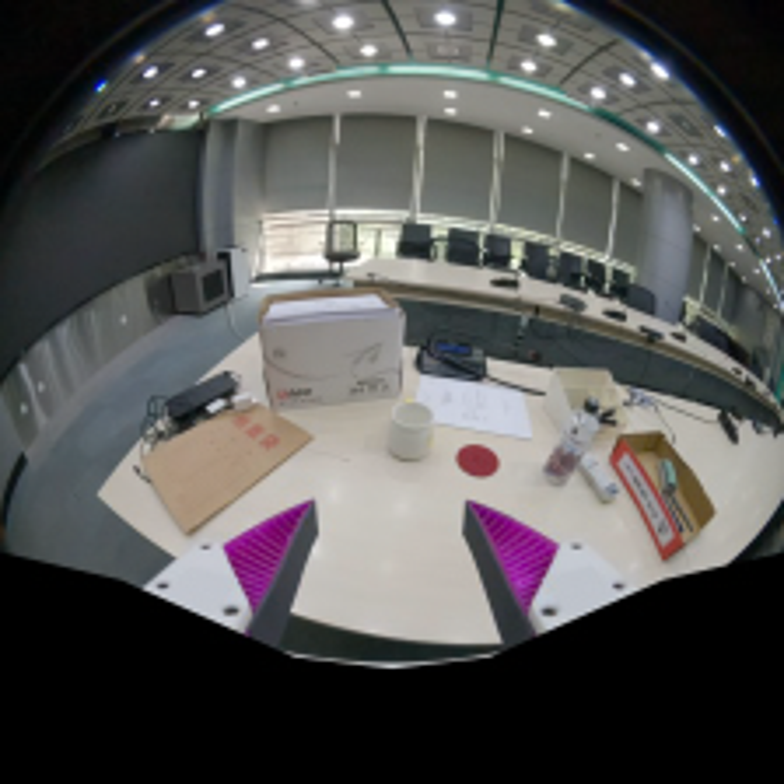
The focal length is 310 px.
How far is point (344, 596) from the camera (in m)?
0.354
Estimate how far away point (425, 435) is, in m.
0.567
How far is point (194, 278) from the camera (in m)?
2.991
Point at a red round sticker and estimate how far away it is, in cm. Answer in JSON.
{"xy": [477, 460], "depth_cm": 60.0}
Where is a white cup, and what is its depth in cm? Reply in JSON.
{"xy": [411, 442], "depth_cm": 56.5}
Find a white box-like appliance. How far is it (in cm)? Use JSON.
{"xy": [334, 348], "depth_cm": 64.2}
